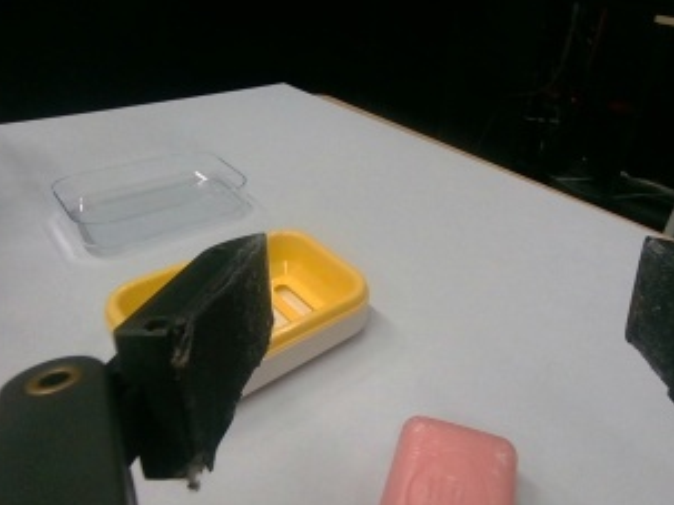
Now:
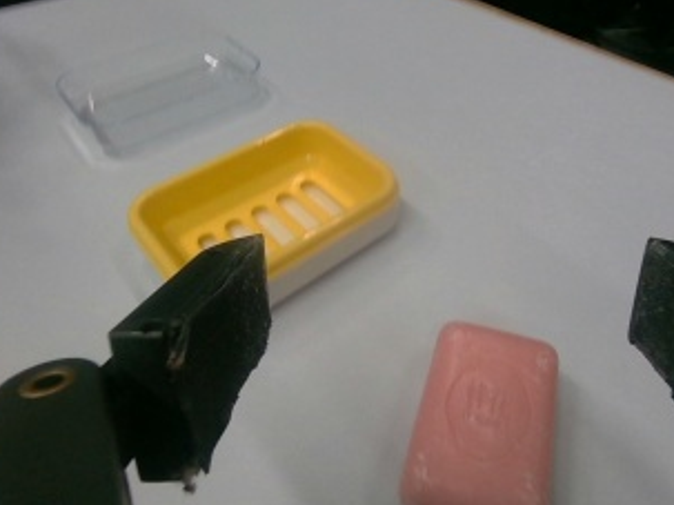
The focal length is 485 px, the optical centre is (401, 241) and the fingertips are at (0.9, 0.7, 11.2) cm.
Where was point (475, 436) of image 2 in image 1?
out of view
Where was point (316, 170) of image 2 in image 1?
[291, 275]
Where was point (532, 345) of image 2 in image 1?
[491, 440]
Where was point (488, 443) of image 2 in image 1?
out of view
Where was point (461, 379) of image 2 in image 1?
[422, 470]
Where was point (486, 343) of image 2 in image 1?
[447, 436]
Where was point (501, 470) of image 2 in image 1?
out of view
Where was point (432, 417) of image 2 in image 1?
out of view
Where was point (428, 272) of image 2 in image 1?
[393, 373]
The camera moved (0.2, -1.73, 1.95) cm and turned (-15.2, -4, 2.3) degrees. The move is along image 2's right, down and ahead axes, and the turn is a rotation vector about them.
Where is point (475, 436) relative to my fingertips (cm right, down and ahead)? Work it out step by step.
Match in image 1: out of view, so can't triangulate
Depth by eye ≈ 17.9 cm
Right of the camera = (x − centre x) × depth / focal length = (475 − 401) × 17.9 / 485 = 2.7 cm
Down from the camera = (y − centre y) × depth / focal length = (436 − 241) × 17.9 / 485 = 7.2 cm
Offset = (right, down, depth) − fingertips = (2.7, 7.2, 17.9) − (0.9, 0.7, 11.2) = (1.8, 6.5, 6.7) cm
Would the fingertips close on that exact spot? no
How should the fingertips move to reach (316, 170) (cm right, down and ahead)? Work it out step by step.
Match in image 1: (291, 275)
Lens distortion: small
Without the rotation = (291, 275) rotated by (15.2, 4, -2.3) degrees = (324, 149)
Parallax in y = 149 − 170 = -21 px
Pixels from centre = 149 − 241 = -92 px
Depth = (focal length × move down − pixels from centre × move ahead) / parallax = (485 × (-1.73) − (-92) × 1.95) / (-21) = (-839.05 − (-179.4)) / (-21) = -659.65 / (-21) = 31.4 cm
Right of the camera = (x − centre x) × depth / focal length = (316 − 401) × 31.4 / 485 = -5.5 cm
Down from the camera = (y − centre y) × depth / focal length = (170 − 241) × 31.4 / 485 = -4.6 cm
Offset = (right, down, depth) − fingertips = (-5.5, -4.6, 31.4) − (0.9, 0.7, 11.2) = (-6.4, -5.3, 20.2) cm
Would the fingertips close on that exact spot? no
